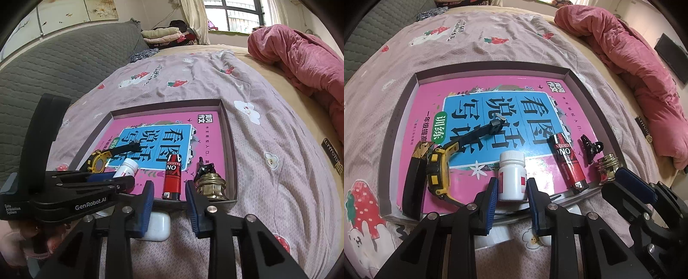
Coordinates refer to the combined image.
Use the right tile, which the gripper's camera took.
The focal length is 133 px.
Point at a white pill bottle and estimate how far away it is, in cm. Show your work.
Pixel: (512, 178)
Edge pixels: (498, 175), (526, 175)
Span in the image = 526 - 498 = 28 px
Physical span ≈ 2.6 cm
Depth = focal length * physical span / span in the image = 133 * 2.6 / 28 = 12.3 cm
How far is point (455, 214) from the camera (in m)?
0.068
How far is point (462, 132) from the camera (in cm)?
15.3
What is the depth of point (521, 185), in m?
0.112
